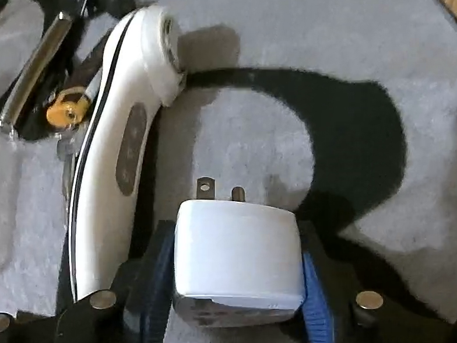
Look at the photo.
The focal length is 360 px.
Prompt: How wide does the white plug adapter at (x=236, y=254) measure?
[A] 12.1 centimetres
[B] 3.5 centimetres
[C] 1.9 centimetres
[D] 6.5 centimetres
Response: B

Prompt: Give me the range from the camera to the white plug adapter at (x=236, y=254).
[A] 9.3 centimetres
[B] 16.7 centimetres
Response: A

